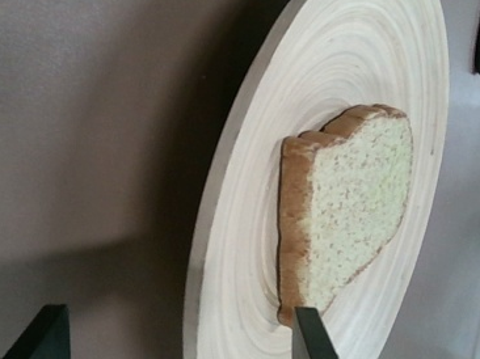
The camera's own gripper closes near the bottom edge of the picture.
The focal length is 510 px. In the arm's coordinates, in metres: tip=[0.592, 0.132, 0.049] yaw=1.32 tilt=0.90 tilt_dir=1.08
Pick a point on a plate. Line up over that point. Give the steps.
Plate: pixel (357, 38)
Spot straight below the gripper: (76, 292)
Offset right in the picture ≈ 0.183 m
Offset up in the picture ≈ 0.088 m
Picture right, in the arm's axes = (cos(yaw), sin(yaw)) = (cos(1.32), sin(1.32)) = (0.248, 0.969)
Picture up, in the arm's axes = (-sin(yaw), cos(yaw)) = (-0.969, 0.248)
Move = offset right × picture right + offset up × picture up = 0.183 × (0.248, 0.969) + 0.088 × (-0.969, 0.248) = (-0.040, 0.199) m
Goal = tip + move = (0.592, 0.132) + (-0.040, 0.199) = (0.552, 0.331) m
Length of the move = √((-0.040)² + 0.199²) = 0.203 m
Lined up to begin with (within 0.02 m)? 0.203 ≥ 0.02, so no
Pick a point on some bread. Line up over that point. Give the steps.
Bread: pixel (345, 174)
Spot straight below the gripper: (76, 292)
Offset right in the picture ≈ 0.164 m
Offset up in the picture ≈ 0.011 m
Picture right, in the arm's axes = (cos(yaw), sin(yaw)) = (cos(1.32), sin(1.32)) = (0.248, 0.969)
Picture up, in the arm's axes = (-sin(yaw), cos(yaw)) = (-0.969, 0.248)
Move = offset right × picture right + offset up × picture up = 0.164 × (0.248, 0.969) + 0.011 × (-0.969, 0.248) = (0.030, 0.162) m
Goal = tip + move = (0.592, 0.132) + (0.030, 0.162) = (0.622, 0.294) m
Length of the move = √(0.030² + 0.162²) = 0.165 m
Lined up to begin with (within 0.02 m)? 0.165 ≥ 0.02, so no
